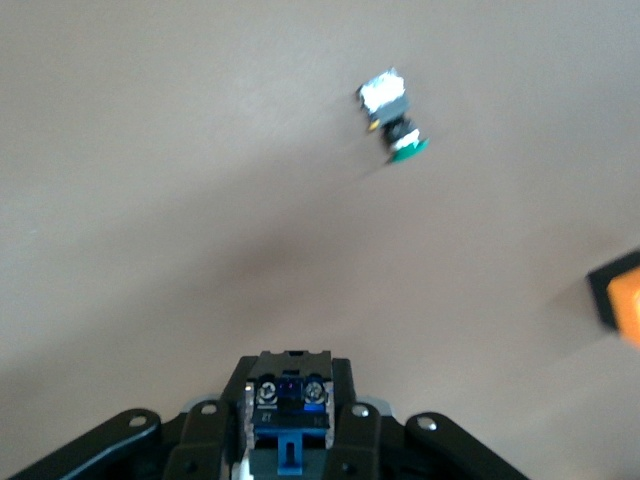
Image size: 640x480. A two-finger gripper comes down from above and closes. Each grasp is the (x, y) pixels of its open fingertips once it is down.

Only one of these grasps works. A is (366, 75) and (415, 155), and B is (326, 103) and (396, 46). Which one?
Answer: A

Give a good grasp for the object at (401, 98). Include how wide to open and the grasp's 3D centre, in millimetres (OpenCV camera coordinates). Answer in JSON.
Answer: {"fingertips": [[363, 77], [410, 159]], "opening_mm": 90, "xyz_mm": [62, -117, 369]}

